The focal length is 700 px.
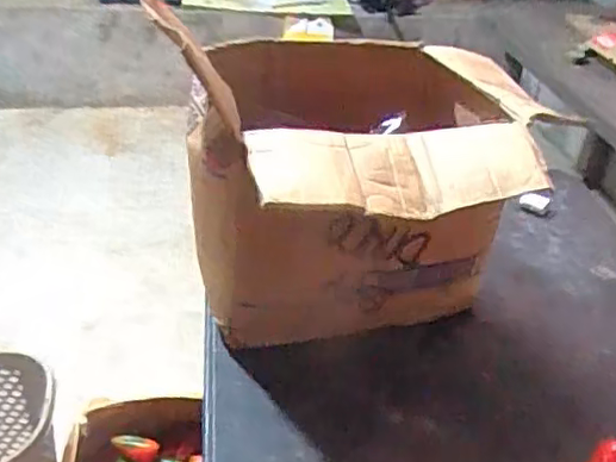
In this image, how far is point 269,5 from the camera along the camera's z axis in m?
2.814

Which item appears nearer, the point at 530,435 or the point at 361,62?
the point at 530,435

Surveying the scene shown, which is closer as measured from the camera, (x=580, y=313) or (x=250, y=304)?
(x=250, y=304)

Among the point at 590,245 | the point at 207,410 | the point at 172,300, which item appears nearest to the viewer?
the point at 207,410

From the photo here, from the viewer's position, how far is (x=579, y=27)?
92.28 inches

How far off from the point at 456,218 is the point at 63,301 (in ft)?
5.038

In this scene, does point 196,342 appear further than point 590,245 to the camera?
Yes

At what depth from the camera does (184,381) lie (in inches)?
72.51

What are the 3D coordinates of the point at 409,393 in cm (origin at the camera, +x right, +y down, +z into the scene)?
(13.4, 21.5, 91.8)

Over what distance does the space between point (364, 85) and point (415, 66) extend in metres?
0.082

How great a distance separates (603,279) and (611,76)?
3.536 feet

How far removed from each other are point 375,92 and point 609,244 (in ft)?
1.646

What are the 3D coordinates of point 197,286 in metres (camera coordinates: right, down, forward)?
(-0.338, 0.171, 2.188)

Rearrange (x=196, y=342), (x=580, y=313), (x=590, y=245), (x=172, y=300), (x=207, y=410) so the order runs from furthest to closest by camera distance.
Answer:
(x=172, y=300), (x=196, y=342), (x=590, y=245), (x=580, y=313), (x=207, y=410)

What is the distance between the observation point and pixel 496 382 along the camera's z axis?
93.9cm

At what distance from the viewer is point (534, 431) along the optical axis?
34.71 inches

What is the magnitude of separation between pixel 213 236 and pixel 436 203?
11.08 inches

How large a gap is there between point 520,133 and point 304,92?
14.76 inches

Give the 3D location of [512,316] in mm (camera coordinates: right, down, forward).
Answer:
(303, 126, 1018)

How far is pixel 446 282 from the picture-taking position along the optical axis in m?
0.961

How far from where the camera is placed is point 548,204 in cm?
130.1

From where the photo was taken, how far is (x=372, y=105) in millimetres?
1087

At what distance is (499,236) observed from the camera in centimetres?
119.1
